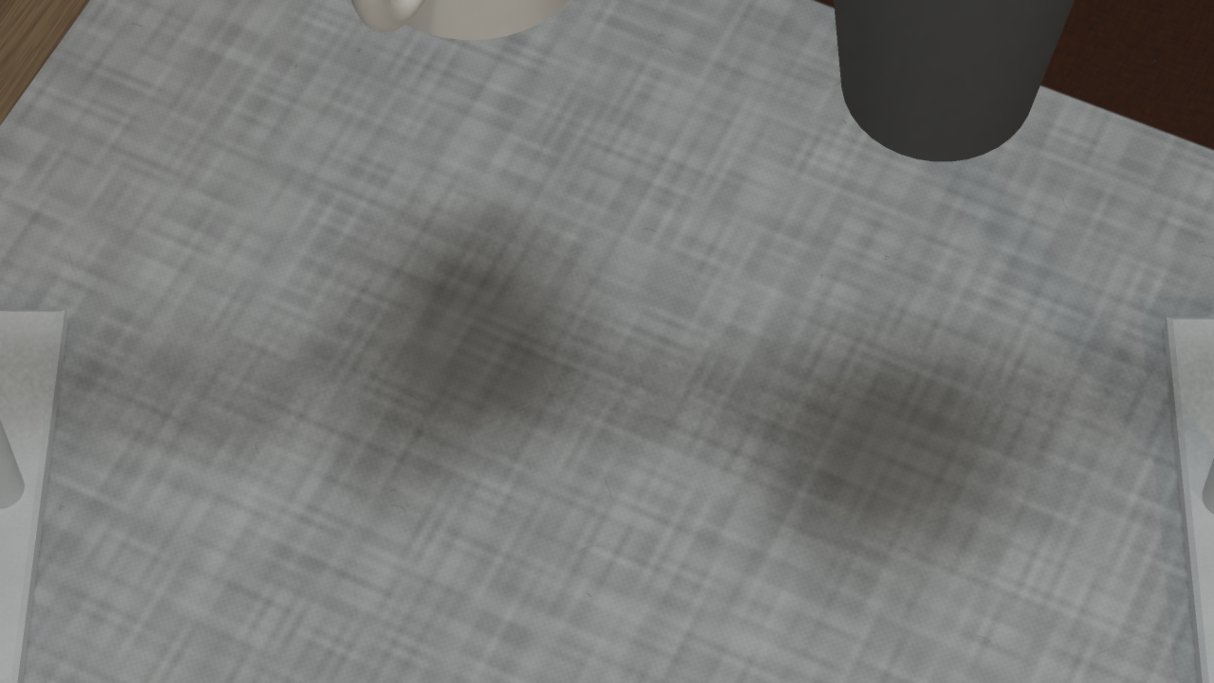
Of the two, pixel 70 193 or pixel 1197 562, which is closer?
pixel 1197 562

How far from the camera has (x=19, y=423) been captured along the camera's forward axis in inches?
44.25

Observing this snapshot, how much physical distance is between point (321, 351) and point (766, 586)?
0.655ft

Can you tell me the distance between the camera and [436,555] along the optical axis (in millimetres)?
1107

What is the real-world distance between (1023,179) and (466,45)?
0.237 m

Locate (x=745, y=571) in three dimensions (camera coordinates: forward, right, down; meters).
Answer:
(1.102, 0.052, 0.086)

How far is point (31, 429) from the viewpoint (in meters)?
1.123

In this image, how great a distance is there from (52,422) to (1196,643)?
438 mm

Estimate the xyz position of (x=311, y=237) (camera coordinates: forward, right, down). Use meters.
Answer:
(1.180, -0.118, -0.042)

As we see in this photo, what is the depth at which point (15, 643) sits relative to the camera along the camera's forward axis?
1.077m

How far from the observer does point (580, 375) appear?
3.761 ft

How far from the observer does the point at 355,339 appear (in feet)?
3.792

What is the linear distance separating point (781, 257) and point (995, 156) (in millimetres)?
101

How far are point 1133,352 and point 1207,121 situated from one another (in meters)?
1.033

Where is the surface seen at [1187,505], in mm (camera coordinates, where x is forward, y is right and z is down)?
(1102, 217, 61)

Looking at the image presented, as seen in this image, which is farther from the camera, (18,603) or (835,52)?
(835,52)

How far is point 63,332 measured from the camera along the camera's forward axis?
114.9 centimetres

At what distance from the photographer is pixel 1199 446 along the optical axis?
43.85 inches

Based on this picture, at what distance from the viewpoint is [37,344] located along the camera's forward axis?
1142 mm

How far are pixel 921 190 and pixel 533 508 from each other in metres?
0.211
